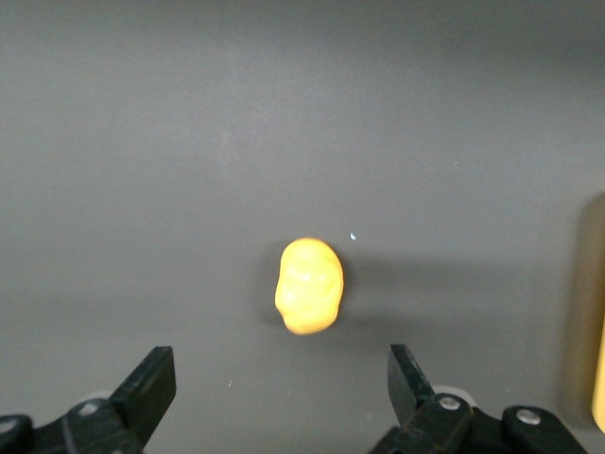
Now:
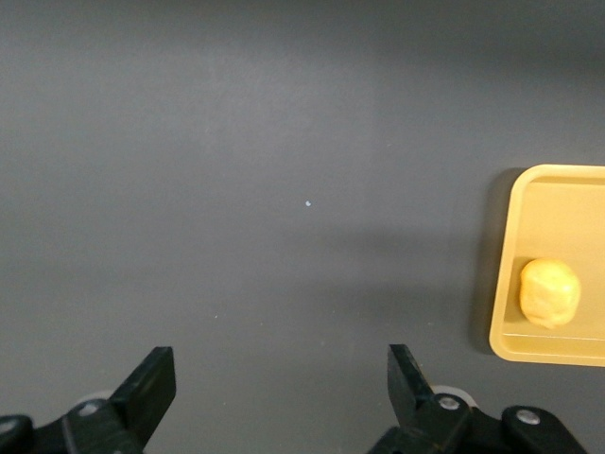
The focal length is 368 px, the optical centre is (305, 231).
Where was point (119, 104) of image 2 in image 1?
[112, 111]
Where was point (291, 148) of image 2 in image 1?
[333, 165]
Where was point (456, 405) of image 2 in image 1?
on the gripper
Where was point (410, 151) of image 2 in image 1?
[483, 169]
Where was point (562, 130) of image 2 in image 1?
out of view
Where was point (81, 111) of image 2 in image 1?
[62, 120]
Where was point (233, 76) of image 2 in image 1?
[259, 75]
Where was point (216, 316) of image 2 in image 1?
[231, 383]
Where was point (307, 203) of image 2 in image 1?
[352, 236]
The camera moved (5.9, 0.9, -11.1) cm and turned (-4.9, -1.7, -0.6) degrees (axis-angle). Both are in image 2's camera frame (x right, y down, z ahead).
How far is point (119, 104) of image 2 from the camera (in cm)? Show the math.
Same point in image 1: (112, 111)
Lens distortion: small
With the camera's turn undone = (112, 111) rotated by (4.9, 1.7, 0.6) degrees = (121, 75)
Disparity in y = 75 − 104 = -29 px
Pixels from centre = 75 − 231 = -156 px
Depth = (focal length × move down − pixels from centre × move ahead) ÷ disparity = (368 × 0.9 − (-156) × (-11.1)) ÷ (-29) = (331.2 − 1731.6) ÷ (-29) = -1400.4 ÷ (-29) = 48.3 cm
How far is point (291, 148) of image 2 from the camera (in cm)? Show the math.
Same point in image 1: (333, 165)
Lens distortion: small
With the camera's turn undone = (333, 165) rotated by (4.9, 1.7, 0.6) degrees = (346, 132)
Disparity in x = 346 − 291 = 55 px
Pixels from centre = 346 − 305 = 41 px
Depth = (focal length × move right − pixels from centre × move ahead) ÷ disparity = (368 × 5.9 − 41 × (-11.1)) ÷ 55 = (2171.2 − (-455.1)) ÷ 55 = 2626.3 ÷ 55 = 47.8 cm
